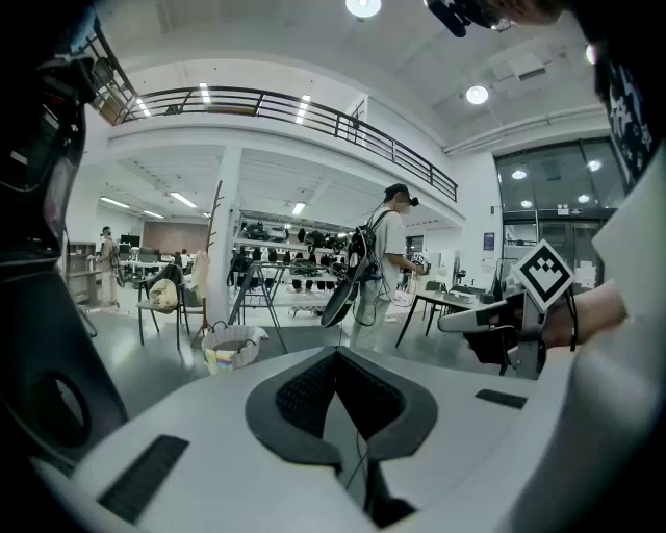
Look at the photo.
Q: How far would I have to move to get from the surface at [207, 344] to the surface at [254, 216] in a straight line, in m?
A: The distance is about 1.98 metres.
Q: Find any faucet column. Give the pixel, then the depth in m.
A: I can't tell, because I don't see any faucet column.
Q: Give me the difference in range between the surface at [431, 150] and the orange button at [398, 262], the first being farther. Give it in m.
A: I can't tell, because I don't see any orange button.
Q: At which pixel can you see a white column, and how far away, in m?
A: [222, 230], 1.69 metres
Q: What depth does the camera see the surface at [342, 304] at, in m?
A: The camera is 1.18 metres from the surface at [342, 304].
